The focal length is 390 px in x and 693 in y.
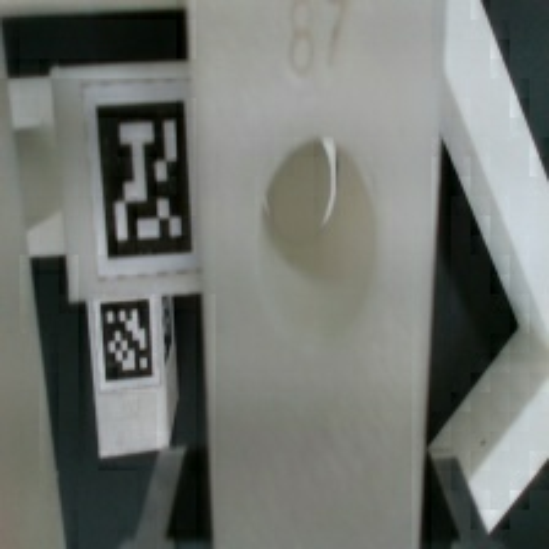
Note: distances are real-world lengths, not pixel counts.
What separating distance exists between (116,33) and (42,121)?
0.064 meters

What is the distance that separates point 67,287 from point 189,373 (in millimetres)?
66

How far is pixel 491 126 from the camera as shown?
172mm

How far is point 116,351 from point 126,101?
9.3cm

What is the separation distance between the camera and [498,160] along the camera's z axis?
0.175m

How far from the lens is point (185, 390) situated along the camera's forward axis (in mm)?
208

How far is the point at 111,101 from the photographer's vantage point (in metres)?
0.097

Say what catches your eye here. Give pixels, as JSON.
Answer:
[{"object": "white chair panel", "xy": [307, 368]}]

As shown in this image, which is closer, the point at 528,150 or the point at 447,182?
the point at 528,150

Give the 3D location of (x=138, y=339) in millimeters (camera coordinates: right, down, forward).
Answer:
(-62, 17, 173)

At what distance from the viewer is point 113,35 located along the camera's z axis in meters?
0.182

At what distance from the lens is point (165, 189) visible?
101mm

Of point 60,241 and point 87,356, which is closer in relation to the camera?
point 60,241

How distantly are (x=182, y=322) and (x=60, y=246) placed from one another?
0.082 metres

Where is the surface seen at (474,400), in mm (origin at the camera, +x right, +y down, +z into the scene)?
(105, 39, 208)

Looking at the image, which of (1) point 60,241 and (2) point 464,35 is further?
(2) point 464,35

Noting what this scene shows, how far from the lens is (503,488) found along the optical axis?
18.8cm

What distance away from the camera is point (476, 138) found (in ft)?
0.570
